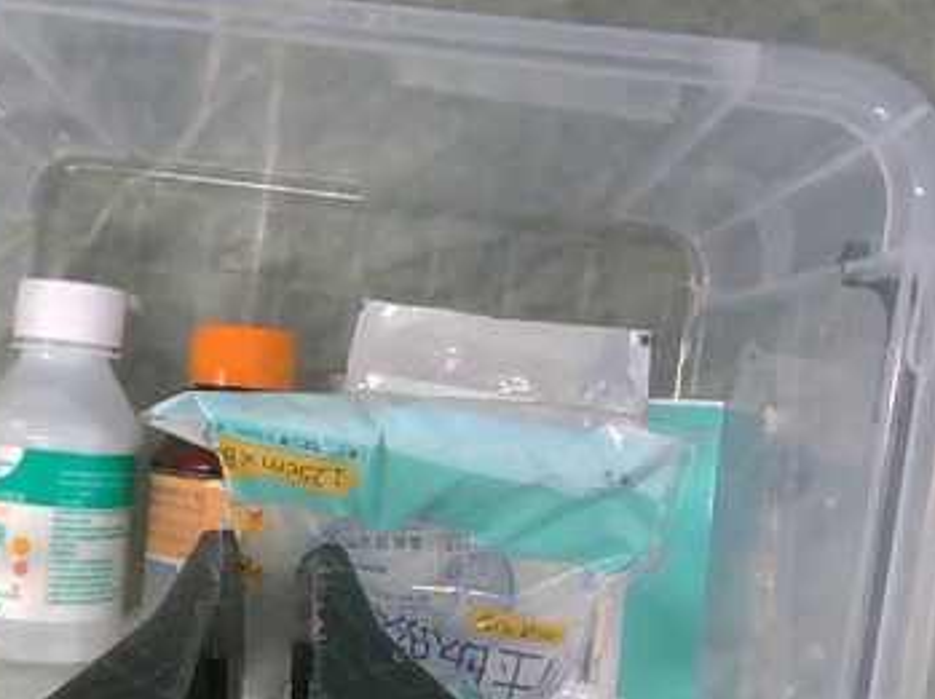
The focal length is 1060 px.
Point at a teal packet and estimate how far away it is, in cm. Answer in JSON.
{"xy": [507, 486], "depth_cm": 15.2}
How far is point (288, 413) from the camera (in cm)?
15.0
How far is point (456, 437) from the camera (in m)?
0.152
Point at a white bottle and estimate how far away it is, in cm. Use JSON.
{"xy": [54, 486], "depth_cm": 26.8}
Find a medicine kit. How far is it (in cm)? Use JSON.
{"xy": [333, 33], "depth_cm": 18.5}
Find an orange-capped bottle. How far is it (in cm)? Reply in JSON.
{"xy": [239, 360], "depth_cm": 27.3}
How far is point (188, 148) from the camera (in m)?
0.283
